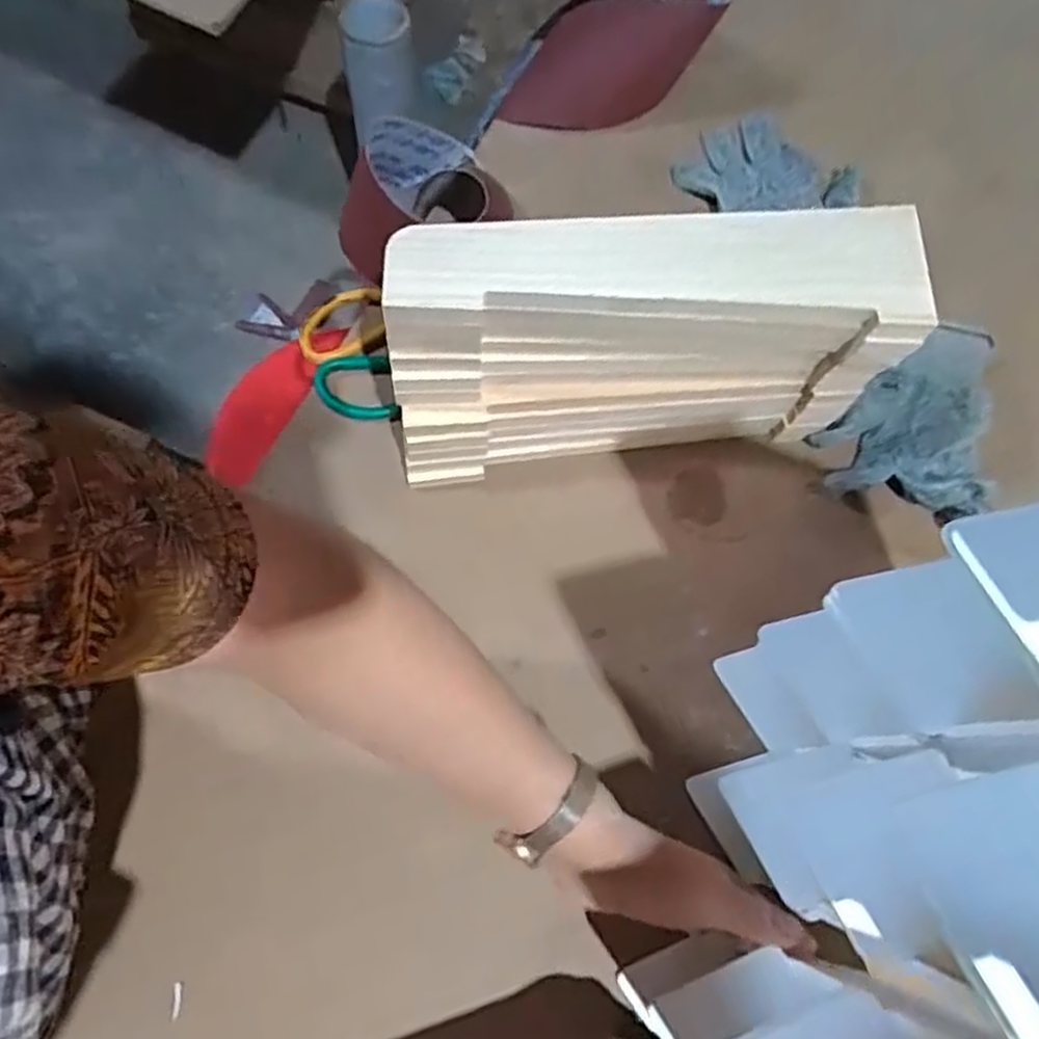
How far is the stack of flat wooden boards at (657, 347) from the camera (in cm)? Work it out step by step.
Edges: (391, 361), (933, 291)
Actual size ≈ 34.9 cm
Apparent size = √((933 − 391)² + (361 − 291)²) = 547 px
Focal length ≈ 770 px
Distance from the camera = focal length × actual size ÷ apparent size = 770 × 34.9 ÷ 547 = 49.1 cm
